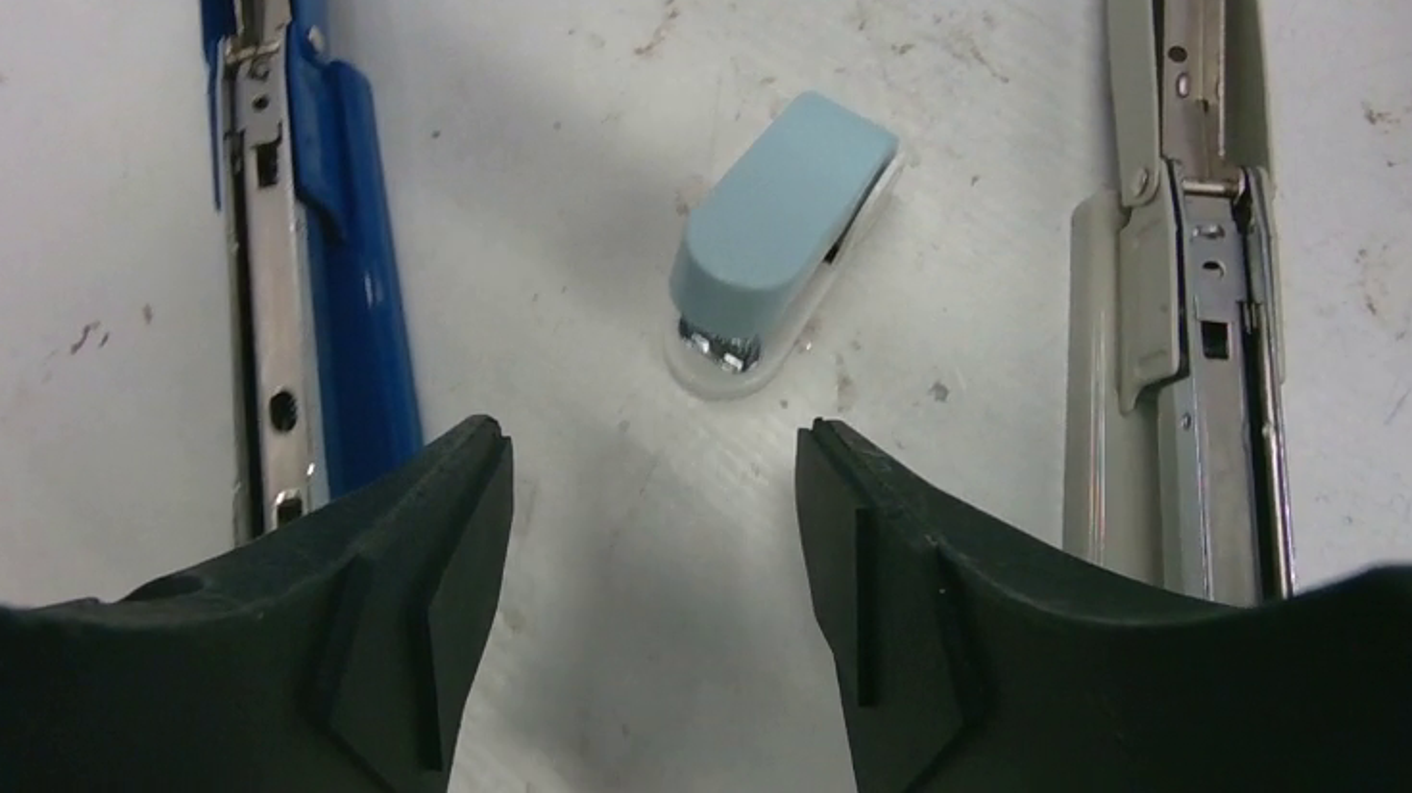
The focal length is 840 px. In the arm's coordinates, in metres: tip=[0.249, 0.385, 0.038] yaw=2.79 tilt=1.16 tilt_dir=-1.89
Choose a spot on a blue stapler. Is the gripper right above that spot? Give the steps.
Blue stapler: at (327, 419)
Spot straight below the gripper: (667, 458)
Error right in the image ≈ -0.067 m
Error up in the image ≈ 0.005 m
Image right, in the arm's axes = (cos(yaw), sin(yaw)) = (cos(2.79), sin(2.79)) = (-0.939, 0.344)
Image up, in the arm's axes = (-sin(yaw), cos(yaw)) = (-0.344, -0.939)
Move = error right × image right + error up × image up = -0.067 × (-0.939, 0.344) + 0.005 × (-0.344, -0.939) = (0.061, -0.028) m
New position = tip + move = (0.249, 0.385) + (0.061, -0.028) = (0.310, 0.357) m
Distance to move = √(0.061² + (-0.028)²) = 0.067 m
Lined up (within 0.02 m)? 0.067 ≥ 0.02, so no
